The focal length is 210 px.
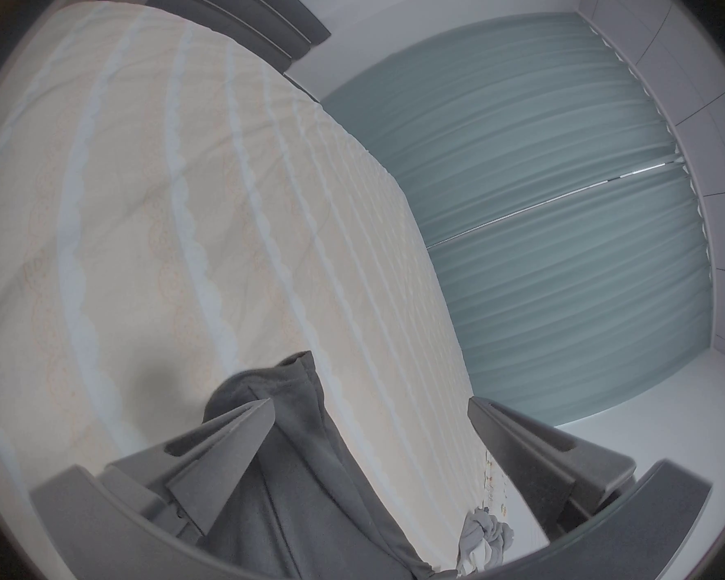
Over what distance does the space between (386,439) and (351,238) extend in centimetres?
29.1

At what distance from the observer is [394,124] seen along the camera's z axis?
53.15 inches

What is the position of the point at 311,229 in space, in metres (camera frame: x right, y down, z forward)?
(-0.062, -0.074, 0.249)

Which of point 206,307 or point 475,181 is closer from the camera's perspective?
point 206,307

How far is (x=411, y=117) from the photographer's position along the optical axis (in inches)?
50.66

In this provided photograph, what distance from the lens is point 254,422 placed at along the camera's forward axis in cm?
7.7

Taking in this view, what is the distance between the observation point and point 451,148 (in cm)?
122.0

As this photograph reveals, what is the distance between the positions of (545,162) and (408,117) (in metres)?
1.007

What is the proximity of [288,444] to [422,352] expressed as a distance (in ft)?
1.268

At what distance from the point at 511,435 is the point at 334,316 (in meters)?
0.198

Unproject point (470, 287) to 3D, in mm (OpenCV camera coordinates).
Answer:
(718, -18, 1320)

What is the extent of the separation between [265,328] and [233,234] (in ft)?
0.260

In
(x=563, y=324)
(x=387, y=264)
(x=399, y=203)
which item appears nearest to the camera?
(x=387, y=264)

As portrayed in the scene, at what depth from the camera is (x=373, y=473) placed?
7.24 inches

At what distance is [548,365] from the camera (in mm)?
1135

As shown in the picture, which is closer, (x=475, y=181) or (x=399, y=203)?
(x=399, y=203)

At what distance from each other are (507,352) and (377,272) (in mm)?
1402

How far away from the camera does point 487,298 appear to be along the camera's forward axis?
127.9 centimetres

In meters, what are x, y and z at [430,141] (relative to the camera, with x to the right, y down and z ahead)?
(0.467, -1.048, 1.270)

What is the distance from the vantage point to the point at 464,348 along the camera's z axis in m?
1.387

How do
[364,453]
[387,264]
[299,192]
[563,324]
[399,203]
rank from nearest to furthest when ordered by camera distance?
1. [364,453]
2. [299,192]
3. [387,264]
4. [399,203]
5. [563,324]

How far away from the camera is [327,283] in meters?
0.242

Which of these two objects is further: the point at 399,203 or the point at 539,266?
the point at 539,266
